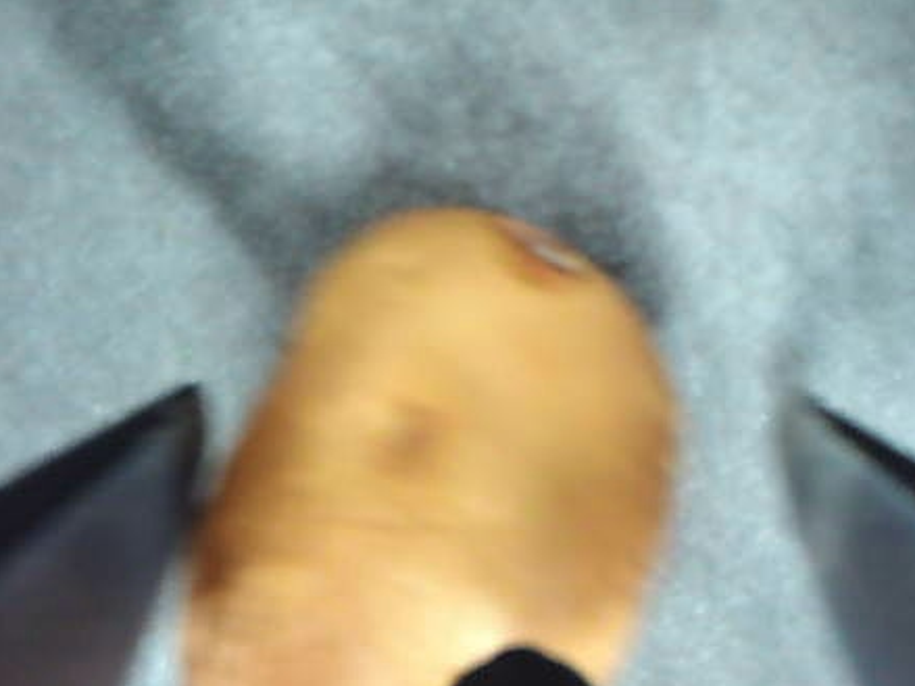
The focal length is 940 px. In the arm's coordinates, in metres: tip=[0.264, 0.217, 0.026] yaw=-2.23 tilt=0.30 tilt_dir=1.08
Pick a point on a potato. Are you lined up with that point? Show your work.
Potato: at (438, 457)
Spot straight below the gripper: (507, 407)
Gap right in the image ≈ 0.000 m
Gap up in the image ≈ 0.011 m, ignoring height (the point only appears below the landing spot because of the viewpoint)
Image right, in the arm's axes = (cos(yaw), sin(yaw)) = (cos(-2.23), sin(-2.23)) = (-0.612, -0.790)
Image up, in the arm's axes = (-sin(yaw), cos(yaw)) = (0.790, -0.612)
Move = gap right × image right + gap up × image up = 0.000 × (-0.612, -0.790) + 0.011 × (0.790, -0.612) = (0.009, -0.007) m
Target = tip + move = (0.264, 0.217) + (0.009, -0.007) = (0.273, 0.210) m
Length of the move = √(0.009² + (-0.007)²) = 0.011 m
Lined up (within 0.02 m)? 0.011 < 0.02, so yes
